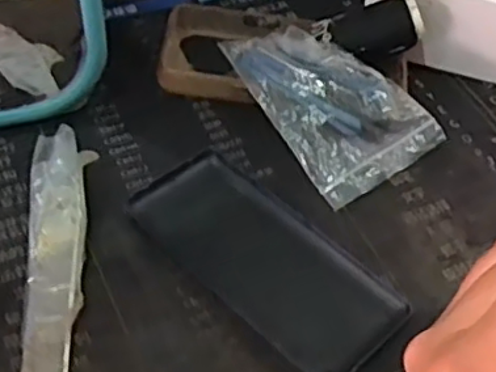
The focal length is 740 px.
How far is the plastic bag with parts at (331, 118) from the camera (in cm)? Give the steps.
Opposite edges: (283, 27), (389, 179)
Actual span ≈ 9.5 cm
Span in pixels = √((389 − 283)² + (179 − 27)²) = 185 px
Depth = focal length × actual span ÷ span in pixels = 740 × 9.5 ÷ 185 = 38.0 cm
